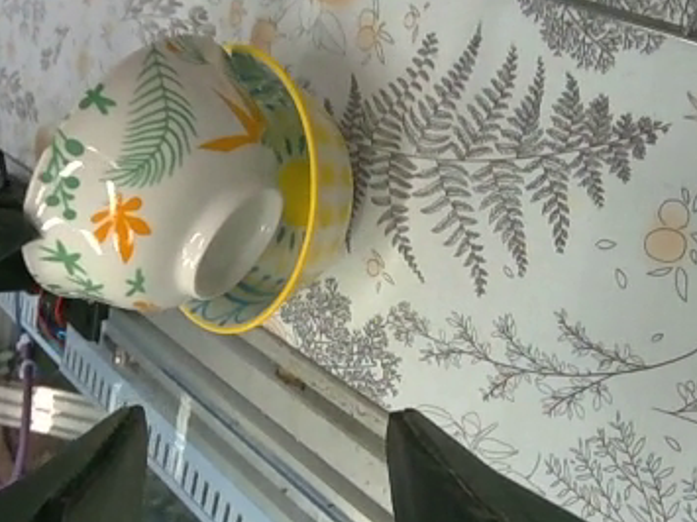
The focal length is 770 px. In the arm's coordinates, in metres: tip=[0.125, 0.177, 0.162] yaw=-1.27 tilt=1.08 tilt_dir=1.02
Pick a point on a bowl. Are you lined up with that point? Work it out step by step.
Bowl: at (152, 201)
Spot straight below the gripper: (652, 281)
Gap right in the picture ≈ -0.118 m
Gap up in the picture ≈ 0.025 m
Picture right, in the arm's axes = (cos(yaw), sin(yaw)) = (cos(-1.27), sin(-1.27)) = (0.296, -0.955)
Picture up, in the arm's axes = (-sin(yaw), cos(yaw)) = (0.955, 0.296)
Move = gap right × picture right + gap up × picture up = -0.118 × (0.296, -0.955) + 0.025 × (0.955, 0.296) = (-0.011, 0.120) m
Target = tip + move = (0.125, 0.177) + (-0.011, 0.120) = (0.114, 0.297) m
Length of the move = √((-0.011)² + 0.120²) = 0.121 m
Lined up (within 0.02 m)? 0.121 ≥ 0.02, so no
